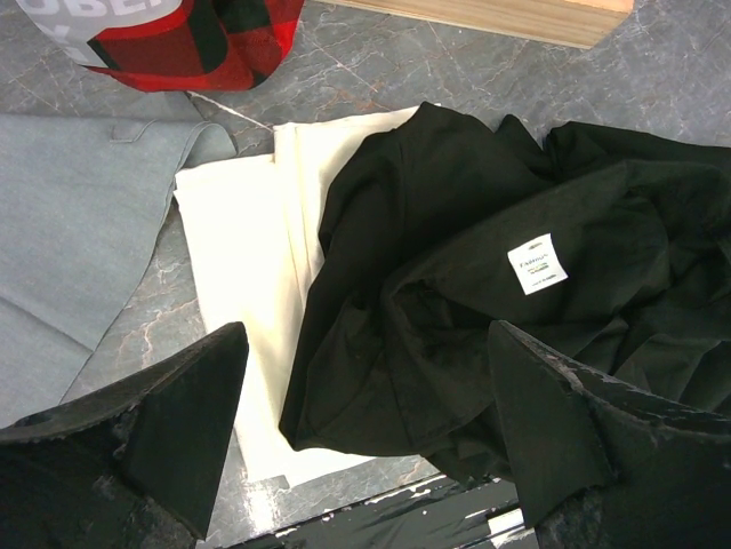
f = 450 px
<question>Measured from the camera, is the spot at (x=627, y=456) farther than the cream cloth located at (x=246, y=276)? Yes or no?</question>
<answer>No</answer>
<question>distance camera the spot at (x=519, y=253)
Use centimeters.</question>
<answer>About 28.8 centimeters from the camera.</answer>
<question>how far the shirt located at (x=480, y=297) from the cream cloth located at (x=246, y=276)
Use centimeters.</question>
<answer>Around 16.2 centimeters.</answer>
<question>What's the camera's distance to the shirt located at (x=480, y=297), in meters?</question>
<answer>The shirt located at (x=480, y=297) sits about 0.287 meters away.</answer>
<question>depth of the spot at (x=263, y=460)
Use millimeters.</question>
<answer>I'd estimate 314 millimeters.</answer>
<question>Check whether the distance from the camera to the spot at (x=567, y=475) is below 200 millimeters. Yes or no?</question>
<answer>Yes</answer>
